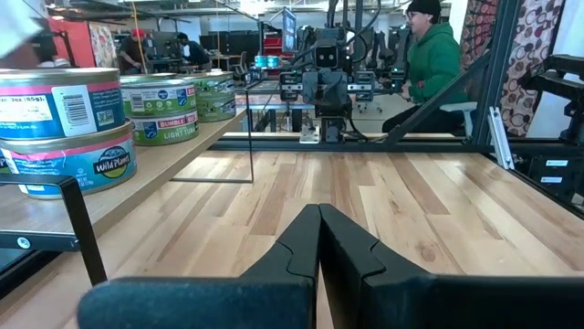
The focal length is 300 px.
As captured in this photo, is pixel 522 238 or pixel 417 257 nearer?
pixel 417 257

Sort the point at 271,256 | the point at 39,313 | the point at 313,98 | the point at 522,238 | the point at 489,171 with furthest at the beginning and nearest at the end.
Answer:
the point at 489,171, the point at 313,98, the point at 522,238, the point at 39,313, the point at 271,256

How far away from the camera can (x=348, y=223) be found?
8.7cm

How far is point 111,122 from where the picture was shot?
213 millimetres

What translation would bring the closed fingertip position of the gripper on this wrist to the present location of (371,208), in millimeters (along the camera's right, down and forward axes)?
(117, 48, 371)

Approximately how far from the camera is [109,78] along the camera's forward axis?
0.207 meters

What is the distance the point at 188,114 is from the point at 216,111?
0.310 feet

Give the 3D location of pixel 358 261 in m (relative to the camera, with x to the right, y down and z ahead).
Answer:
(0.014, 0.021, 0.064)

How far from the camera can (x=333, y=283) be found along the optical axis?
82 millimetres

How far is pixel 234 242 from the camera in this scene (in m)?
0.407

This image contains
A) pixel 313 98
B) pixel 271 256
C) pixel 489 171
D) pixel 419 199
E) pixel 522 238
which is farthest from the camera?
pixel 489 171

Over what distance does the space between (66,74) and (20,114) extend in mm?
37

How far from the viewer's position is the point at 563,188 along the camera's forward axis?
2.220ft

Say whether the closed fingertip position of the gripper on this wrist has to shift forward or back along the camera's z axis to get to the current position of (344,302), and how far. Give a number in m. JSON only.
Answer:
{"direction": "back", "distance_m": 0.037}

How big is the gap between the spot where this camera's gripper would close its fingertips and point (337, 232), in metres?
0.029

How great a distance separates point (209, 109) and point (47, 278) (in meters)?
0.286

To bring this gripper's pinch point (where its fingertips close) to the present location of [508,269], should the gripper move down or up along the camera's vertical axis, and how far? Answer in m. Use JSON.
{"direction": "down", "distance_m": 0.100}

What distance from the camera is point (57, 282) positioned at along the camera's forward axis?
339mm

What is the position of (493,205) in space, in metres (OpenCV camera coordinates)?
(0.328, 0.062, 0.482)

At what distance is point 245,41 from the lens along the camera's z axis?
3.529 metres

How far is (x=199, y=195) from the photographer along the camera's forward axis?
54.4 centimetres

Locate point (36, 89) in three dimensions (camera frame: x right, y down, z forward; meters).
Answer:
(-0.158, -0.048, 0.180)

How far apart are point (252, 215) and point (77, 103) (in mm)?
313

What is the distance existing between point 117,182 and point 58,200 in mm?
38

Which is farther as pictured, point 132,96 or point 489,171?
point 489,171

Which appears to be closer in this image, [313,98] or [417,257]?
[417,257]

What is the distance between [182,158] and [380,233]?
0.281 m
